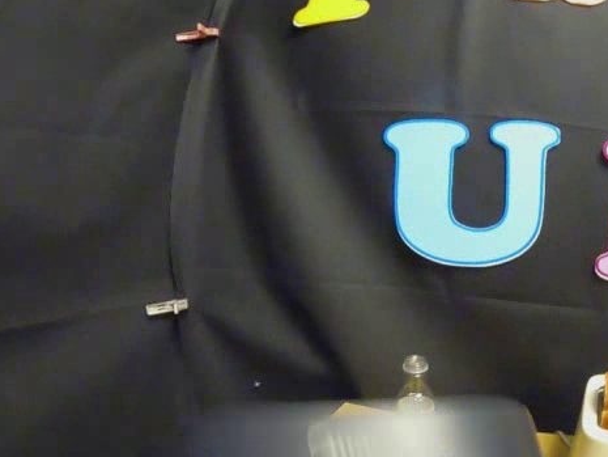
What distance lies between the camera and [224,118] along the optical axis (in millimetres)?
985

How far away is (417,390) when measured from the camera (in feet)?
1.973

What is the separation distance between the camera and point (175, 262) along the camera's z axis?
3.142 feet

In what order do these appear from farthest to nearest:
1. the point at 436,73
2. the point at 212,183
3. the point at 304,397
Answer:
the point at 212,183 > the point at 304,397 > the point at 436,73

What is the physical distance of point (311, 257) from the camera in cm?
84.9

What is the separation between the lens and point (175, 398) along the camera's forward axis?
2.909 ft

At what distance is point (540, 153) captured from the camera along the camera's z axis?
0.660 meters

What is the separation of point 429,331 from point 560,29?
750 mm

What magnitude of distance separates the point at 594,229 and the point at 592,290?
12.8 centimetres

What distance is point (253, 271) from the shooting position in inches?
36.52

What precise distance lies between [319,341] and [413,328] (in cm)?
20.5

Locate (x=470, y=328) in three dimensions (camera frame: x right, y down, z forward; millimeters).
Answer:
(309, 213, 721)

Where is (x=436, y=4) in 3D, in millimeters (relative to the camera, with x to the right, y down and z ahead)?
(228, -564, 764)

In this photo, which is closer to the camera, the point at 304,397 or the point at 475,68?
the point at 475,68

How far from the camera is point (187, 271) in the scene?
95.4 cm

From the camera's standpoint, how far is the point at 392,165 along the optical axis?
0.807 metres

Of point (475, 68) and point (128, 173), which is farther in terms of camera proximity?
point (128, 173)

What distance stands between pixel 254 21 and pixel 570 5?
74.4cm

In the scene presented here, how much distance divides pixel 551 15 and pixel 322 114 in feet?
1.762

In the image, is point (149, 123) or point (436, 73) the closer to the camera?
point (436, 73)

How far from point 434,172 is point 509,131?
0.549ft

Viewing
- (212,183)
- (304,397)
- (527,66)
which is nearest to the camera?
(527,66)

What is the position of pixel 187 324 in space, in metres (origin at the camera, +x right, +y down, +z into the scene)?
(-0.285, 0.235, 0.937)
